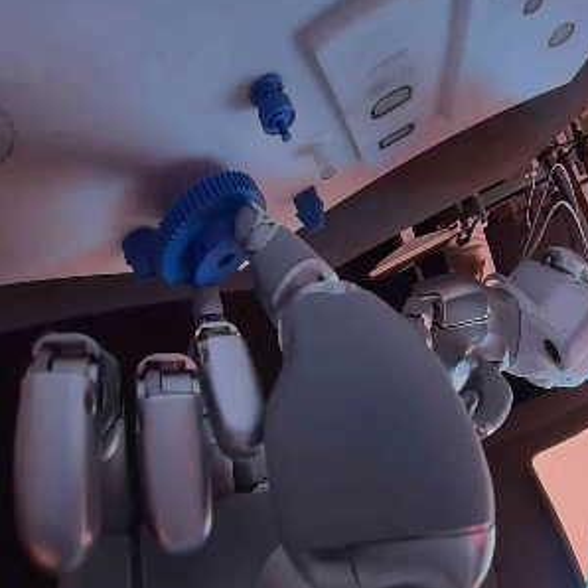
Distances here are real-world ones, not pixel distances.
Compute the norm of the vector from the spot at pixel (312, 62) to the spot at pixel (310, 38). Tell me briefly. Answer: Estimated: 1.4 cm.
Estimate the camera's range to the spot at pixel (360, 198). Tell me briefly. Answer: Depth: 27.3 cm.
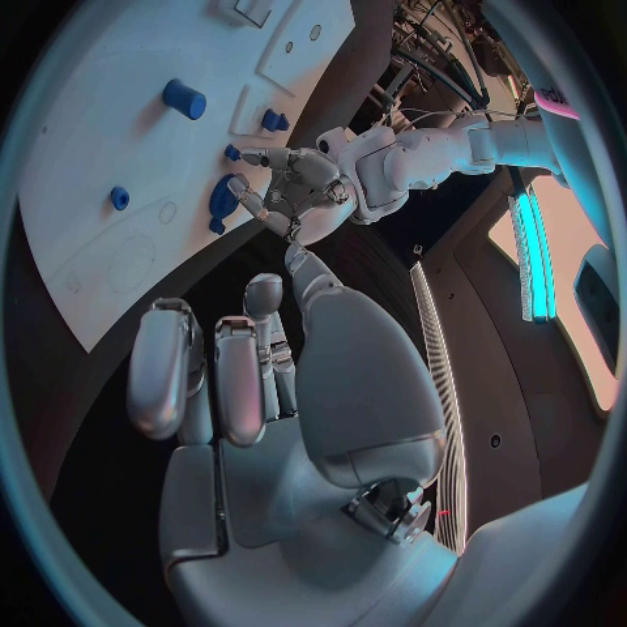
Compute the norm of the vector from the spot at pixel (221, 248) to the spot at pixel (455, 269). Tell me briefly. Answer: Estimated: 273.3 cm.
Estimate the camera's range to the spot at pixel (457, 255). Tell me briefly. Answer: Depth: 196.8 cm.
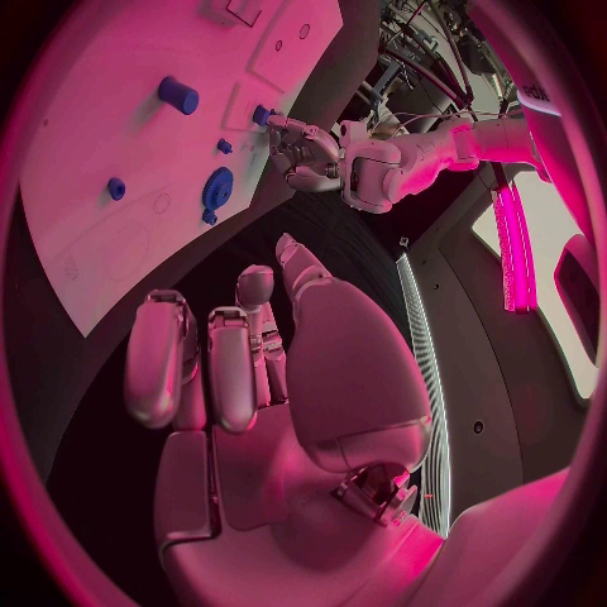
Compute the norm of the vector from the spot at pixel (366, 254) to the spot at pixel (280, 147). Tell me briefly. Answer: Estimated: 205.4 cm.
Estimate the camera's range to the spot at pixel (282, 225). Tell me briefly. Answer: Depth: 133.5 cm.
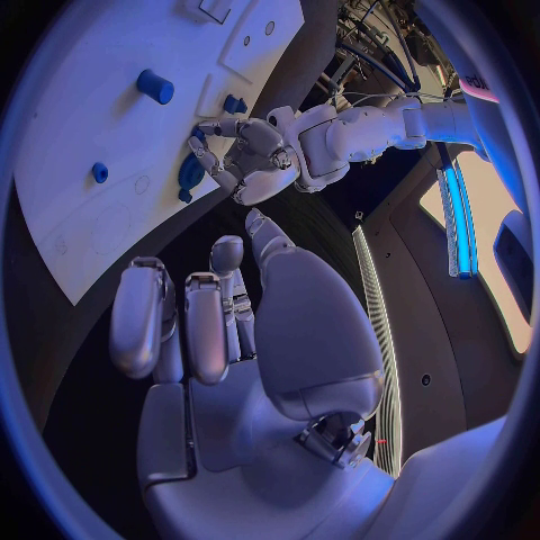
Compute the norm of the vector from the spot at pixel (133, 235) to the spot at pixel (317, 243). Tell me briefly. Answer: Estimated: 180.5 cm.
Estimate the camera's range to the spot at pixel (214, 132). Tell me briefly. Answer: Depth: 16.8 cm.
